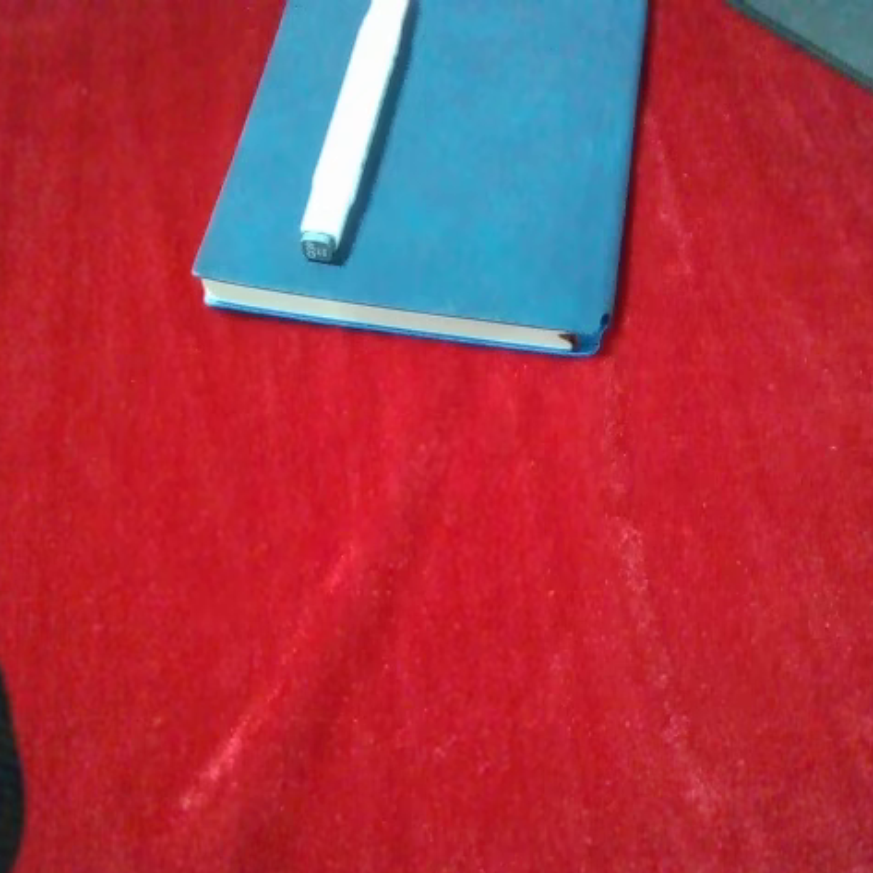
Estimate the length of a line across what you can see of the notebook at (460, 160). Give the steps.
Actual size: about 15.6 cm
Opposite edges: (243, 135), (628, 181)
Size in the image = sqrt((628 - 243)^2 + (181 - 135)^2) = 388 px
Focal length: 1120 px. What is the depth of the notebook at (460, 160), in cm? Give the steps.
Distance from the camera = focal length * actual size / size in the image = 1120 * 15.6 / 388 = 45.0 cm
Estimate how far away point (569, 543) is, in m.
0.38
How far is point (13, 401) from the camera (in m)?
0.41
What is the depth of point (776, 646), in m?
0.36
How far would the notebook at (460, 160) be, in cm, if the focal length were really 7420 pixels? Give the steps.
Distance from the camera = focal length * actual size / size in the image = 7420 * 15.6 / 388 = 298.3 cm
